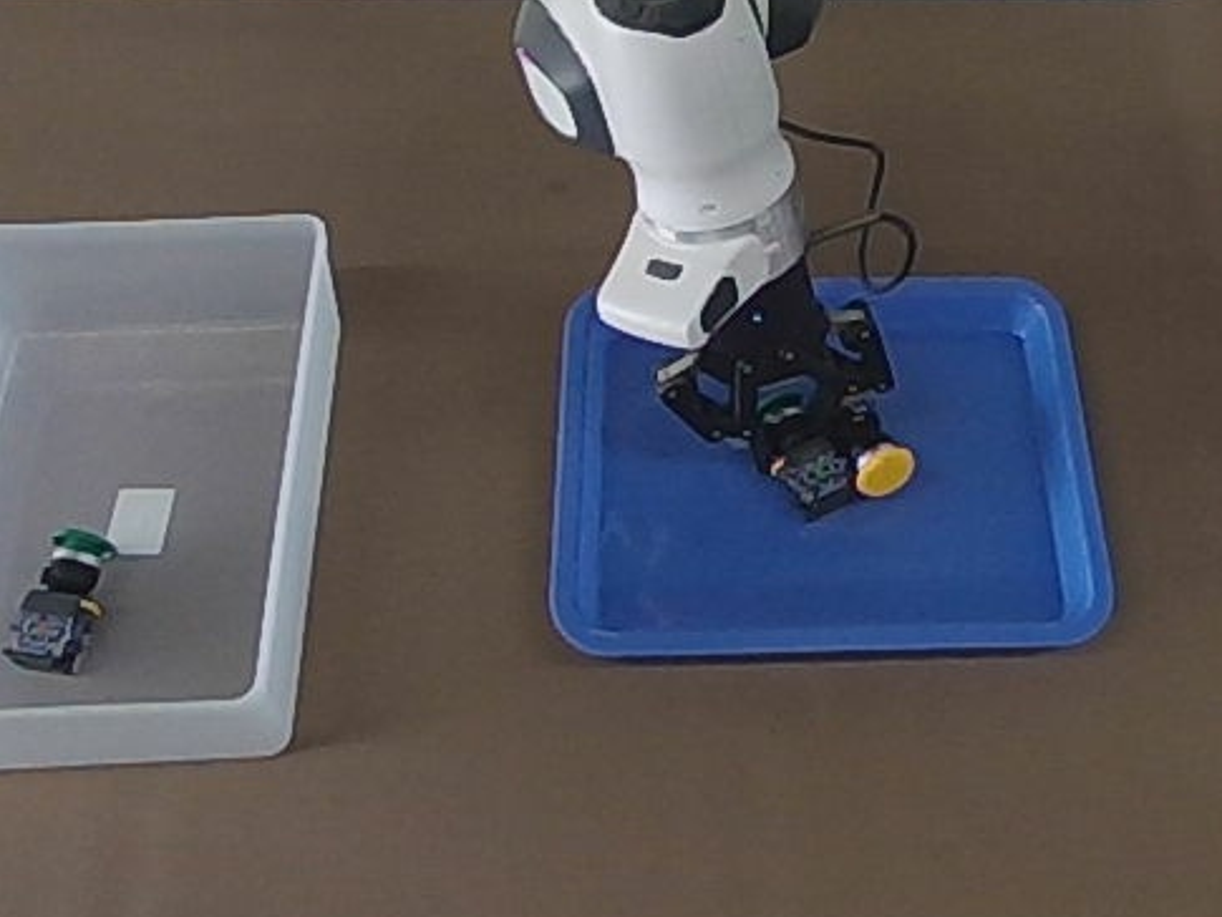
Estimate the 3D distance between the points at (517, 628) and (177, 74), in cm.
53.9
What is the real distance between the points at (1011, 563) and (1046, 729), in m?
0.104
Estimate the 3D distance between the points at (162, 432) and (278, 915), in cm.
32.2
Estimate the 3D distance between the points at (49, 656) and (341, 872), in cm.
21.5
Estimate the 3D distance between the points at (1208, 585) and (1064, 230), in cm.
28.1
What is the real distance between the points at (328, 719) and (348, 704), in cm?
1.4
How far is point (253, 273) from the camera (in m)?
1.036
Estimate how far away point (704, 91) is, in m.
0.757
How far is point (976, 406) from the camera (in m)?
1.020
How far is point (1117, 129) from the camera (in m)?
1.170
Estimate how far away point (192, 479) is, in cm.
97.4
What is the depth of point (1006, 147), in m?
1.160
